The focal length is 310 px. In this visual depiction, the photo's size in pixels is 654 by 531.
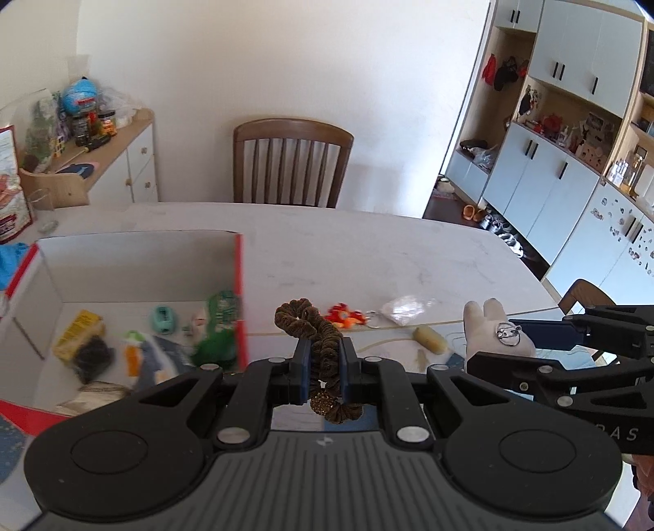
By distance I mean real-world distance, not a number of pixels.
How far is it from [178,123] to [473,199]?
2599mm

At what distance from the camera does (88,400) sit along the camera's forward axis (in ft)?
0.627

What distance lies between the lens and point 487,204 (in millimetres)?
2508

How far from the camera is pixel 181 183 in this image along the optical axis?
1138 millimetres

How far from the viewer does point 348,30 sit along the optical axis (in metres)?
0.860

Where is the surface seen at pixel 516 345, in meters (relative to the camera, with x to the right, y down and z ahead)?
(0.117, 0.045, 0.156)

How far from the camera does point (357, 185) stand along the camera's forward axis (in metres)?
1.347

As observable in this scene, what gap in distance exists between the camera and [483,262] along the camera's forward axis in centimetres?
58.5

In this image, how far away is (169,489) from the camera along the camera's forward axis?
0.040 m

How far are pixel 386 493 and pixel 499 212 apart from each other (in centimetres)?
279.7

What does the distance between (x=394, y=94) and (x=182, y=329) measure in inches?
46.44

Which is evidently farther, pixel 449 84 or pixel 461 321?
pixel 449 84

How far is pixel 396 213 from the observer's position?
1503 millimetres

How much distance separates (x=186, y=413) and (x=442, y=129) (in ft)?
4.817

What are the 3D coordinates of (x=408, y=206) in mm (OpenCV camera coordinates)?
(427, -335, 1490)

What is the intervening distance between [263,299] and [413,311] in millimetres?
202

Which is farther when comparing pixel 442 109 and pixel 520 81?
pixel 520 81

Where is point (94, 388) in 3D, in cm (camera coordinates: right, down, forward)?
(-21.0, 10.6, 20.6)

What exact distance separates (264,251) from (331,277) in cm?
11.4

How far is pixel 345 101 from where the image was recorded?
1.067 metres

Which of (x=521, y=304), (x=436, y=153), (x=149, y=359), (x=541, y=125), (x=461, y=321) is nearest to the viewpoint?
(x=149, y=359)

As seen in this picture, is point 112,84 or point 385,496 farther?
point 112,84

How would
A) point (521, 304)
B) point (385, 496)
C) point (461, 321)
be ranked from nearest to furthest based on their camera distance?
point (385, 496)
point (461, 321)
point (521, 304)
